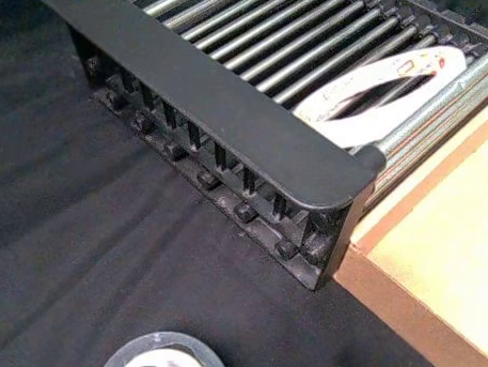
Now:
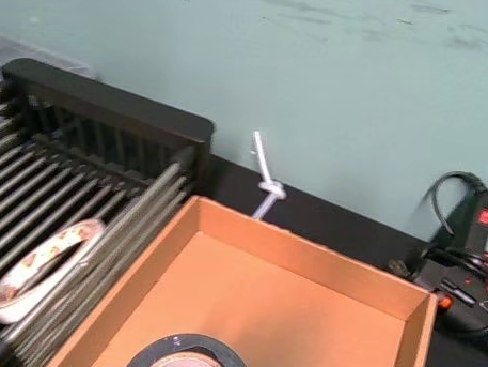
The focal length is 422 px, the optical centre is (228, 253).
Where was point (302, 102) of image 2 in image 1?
out of view
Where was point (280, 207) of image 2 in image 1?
out of view
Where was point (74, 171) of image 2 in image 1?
[369, 5]
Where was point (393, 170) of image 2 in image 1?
out of view
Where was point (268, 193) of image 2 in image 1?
out of view
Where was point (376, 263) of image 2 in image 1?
out of view
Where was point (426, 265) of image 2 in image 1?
out of view
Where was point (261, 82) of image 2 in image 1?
out of view
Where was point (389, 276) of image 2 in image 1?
out of view
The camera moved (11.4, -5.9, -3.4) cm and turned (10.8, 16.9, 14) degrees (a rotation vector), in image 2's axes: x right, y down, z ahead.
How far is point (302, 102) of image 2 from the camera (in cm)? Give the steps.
In image 1: out of view, so can't triangulate
Estimated depth ≈ 37.1 cm
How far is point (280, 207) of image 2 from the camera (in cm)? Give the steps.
In image 1: out of view, so can't triangulate
Estimated depth ≈ 40.8 cm
